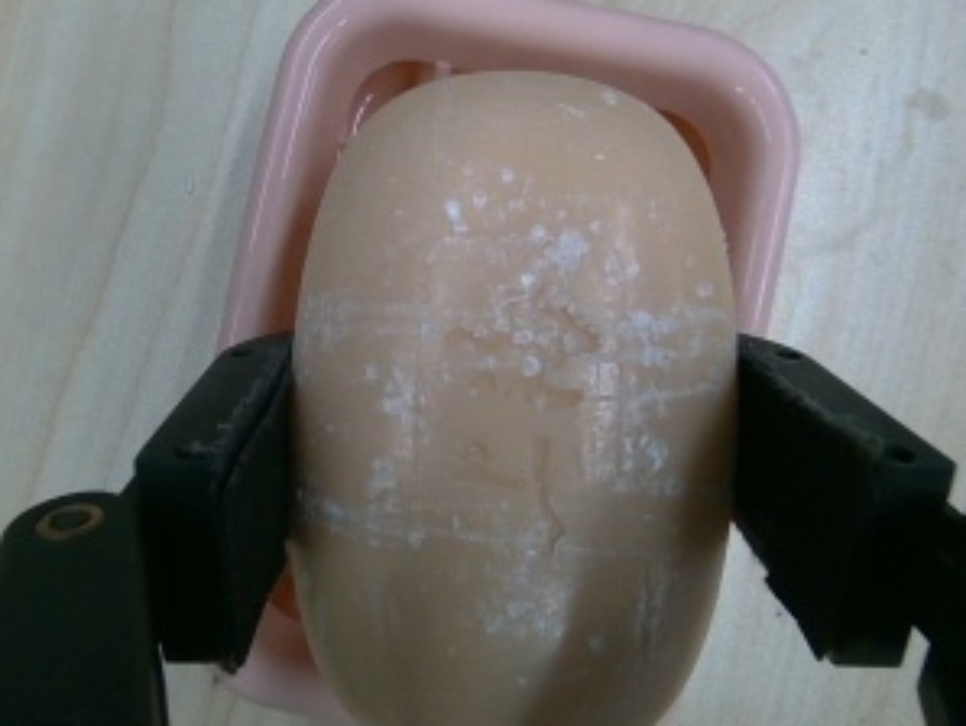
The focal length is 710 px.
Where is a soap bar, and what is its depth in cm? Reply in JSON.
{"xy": [513, 358], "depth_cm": 7.4}
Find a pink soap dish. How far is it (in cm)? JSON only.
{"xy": [403, 27], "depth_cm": 11.5}
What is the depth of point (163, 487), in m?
0.066
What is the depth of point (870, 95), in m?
0.141
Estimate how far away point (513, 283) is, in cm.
7.5
